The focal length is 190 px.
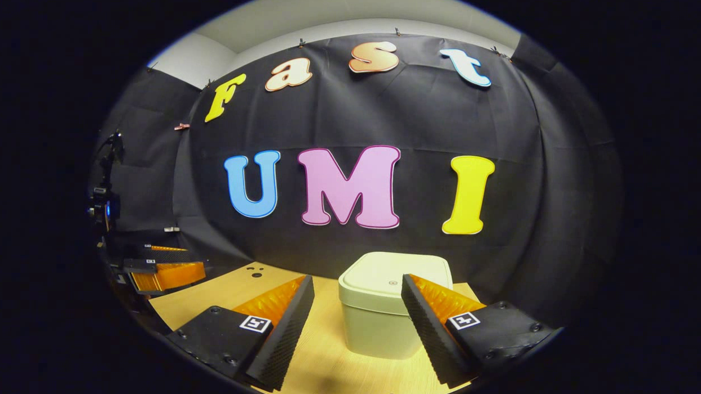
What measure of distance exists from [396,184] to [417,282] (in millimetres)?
466

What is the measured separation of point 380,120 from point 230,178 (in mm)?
670

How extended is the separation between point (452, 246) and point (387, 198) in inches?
12.41

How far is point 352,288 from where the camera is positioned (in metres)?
0.26

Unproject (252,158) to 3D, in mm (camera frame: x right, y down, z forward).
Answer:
(-393, -176, 635)

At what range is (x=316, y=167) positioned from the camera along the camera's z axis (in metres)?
0.62

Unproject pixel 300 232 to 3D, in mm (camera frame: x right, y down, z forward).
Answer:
(-202, 161, 696)

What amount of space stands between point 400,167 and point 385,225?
0.22 metres

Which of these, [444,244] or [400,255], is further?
[444,244]

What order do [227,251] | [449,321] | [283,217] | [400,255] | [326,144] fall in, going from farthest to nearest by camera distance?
[227,251]
[283,217]
[326,144]
[400,255]
[449,321]

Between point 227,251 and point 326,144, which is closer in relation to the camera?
point 326,144

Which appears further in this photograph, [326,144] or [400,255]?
[326,144]

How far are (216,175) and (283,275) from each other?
2.112ft

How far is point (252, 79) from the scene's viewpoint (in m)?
0.57

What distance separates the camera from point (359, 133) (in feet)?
1.85

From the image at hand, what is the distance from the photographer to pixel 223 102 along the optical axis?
2.028 ft

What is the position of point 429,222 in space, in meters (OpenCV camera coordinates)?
(0.264, 0.097, 0.559)

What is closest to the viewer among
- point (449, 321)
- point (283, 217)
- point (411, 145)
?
point (449, 321)

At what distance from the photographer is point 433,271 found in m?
0.31

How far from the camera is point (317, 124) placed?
23.49 inches

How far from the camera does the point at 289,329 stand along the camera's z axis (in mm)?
68

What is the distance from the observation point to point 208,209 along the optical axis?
75.5 cm
